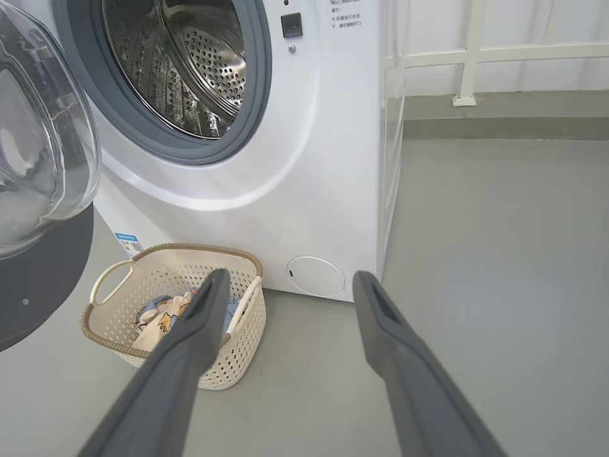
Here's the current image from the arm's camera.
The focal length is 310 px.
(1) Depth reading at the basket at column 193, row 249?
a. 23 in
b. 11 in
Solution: a
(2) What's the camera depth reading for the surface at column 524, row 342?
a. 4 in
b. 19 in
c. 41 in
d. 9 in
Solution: b
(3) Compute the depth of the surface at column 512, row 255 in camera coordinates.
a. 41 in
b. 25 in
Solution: b
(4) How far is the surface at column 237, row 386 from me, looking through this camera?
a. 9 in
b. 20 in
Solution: b
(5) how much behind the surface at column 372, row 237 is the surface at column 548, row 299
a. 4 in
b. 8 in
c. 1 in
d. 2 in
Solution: a
